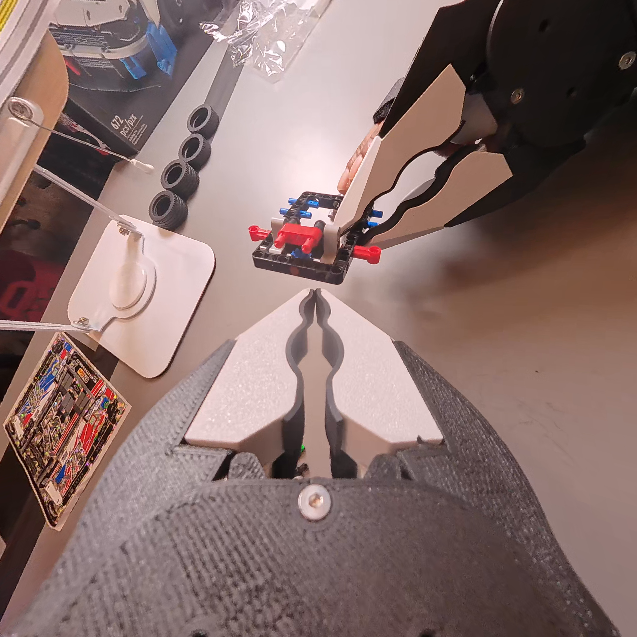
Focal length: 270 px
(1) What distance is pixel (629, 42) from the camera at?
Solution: Approx. 11.5 cm
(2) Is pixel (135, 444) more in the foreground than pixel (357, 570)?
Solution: Nope
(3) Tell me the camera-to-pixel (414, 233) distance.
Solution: Approx. 16.8 cm
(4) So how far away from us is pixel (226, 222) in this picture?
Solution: Approx. 32.0 cm
